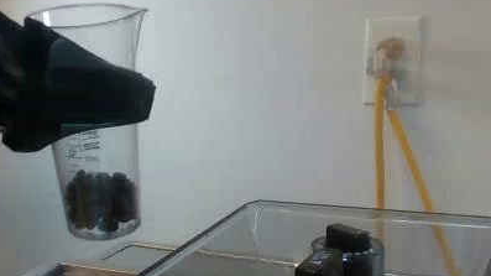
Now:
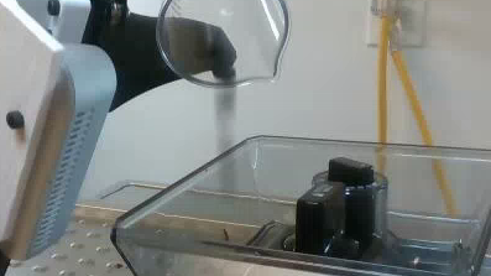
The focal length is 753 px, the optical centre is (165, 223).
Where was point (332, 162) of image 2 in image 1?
[329, 229]
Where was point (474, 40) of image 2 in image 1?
[469, 100]
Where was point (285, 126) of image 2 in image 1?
[284, 183]
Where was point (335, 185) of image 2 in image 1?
[333, 251]
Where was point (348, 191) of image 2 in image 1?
[345, 257]
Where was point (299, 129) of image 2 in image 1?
[299, 185]
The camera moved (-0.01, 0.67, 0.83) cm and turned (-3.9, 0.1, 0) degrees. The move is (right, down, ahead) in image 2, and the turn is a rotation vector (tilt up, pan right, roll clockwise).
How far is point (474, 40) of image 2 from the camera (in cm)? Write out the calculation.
Match in image 1: (469, 100)
Lens distortion: small
Corrected for the turn = (469, 100) rotated by (3.9, -0.1, 0) degrees = (472, 47)
Disparity in y = 47 - 40 = 7 px, too small to triangulate
Depth by eye ≈ 105.0 cm
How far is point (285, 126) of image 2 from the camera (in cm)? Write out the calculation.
Match in image 1: (284, 183)
Lens distortion: small
Corrected for the turn = (284, 183) rotated by (3.9, -0.1, 0) degrees = (283, 131)
Disparity in y = 131 - 126 = 5 px, too small to triangulate
Depth by eye ≈ 119.6 cm
